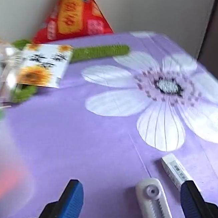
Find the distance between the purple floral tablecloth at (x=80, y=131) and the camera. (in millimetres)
249 millimetres
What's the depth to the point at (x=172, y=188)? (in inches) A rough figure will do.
8 inches
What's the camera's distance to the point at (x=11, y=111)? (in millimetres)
271 millimetres
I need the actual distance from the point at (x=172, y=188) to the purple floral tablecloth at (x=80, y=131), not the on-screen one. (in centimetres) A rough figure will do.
13 centimetres
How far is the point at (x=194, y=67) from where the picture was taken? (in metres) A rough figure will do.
0.37 metres
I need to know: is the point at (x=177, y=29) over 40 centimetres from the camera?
Yes
